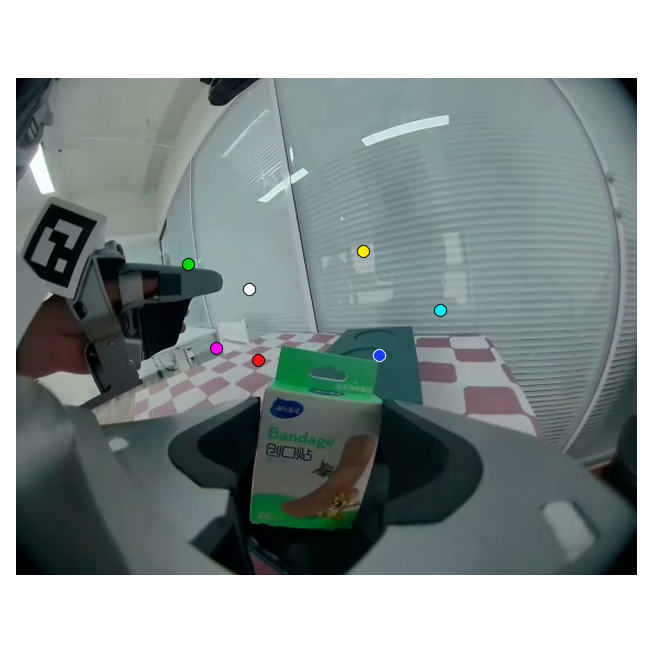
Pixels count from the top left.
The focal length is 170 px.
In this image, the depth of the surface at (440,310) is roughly 413 mm.
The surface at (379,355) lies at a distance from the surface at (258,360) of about 387 mm.
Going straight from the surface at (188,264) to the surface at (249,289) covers 958 mm.
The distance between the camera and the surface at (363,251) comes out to 473 mm.
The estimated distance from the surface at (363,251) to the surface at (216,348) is 1266 mm.
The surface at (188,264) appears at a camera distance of 1166 mm.
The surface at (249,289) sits 796 mm from the camera.
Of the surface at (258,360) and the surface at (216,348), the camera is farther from the surface at (216,348).
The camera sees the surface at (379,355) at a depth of 257 mm.
